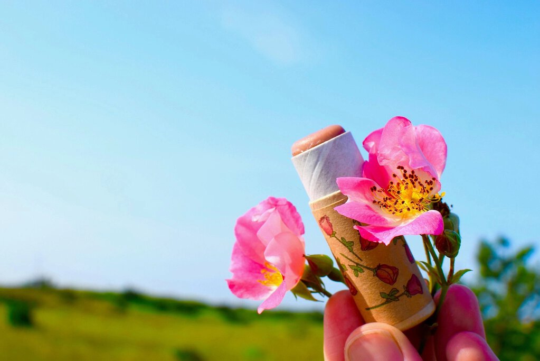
> dist the pink flower at column 397, row 183 to the white paper wrapper at column 328, row 165 in cm? Just the number.
2.1
> Does the paper lip balm tube at column 357, row 255 sit beyond the 50 cm mark from the camera?
nope
> depth of the pale pink petal at column 405, row 229
In cm, please. Just the number.
20.9
> The spot at pixel column 250, row 239 — depth in cm? Just the number.
24.8
